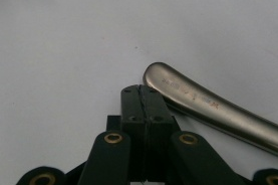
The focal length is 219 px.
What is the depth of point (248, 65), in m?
0.107
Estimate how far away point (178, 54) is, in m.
0.118
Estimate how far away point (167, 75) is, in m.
0.111
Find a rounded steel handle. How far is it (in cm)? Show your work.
Position in the image: (226, 114)
Edges: (230, 135), (243, 109)
Apparent size = √((243 − 230)² + (135 − 109)²) = 29 px
Physical size ≈ 1.3 cm
Distance from the camera = focal length × physical size ÷ apparent size = 219 × 1.3 ÷ 29 = 9.8 cm
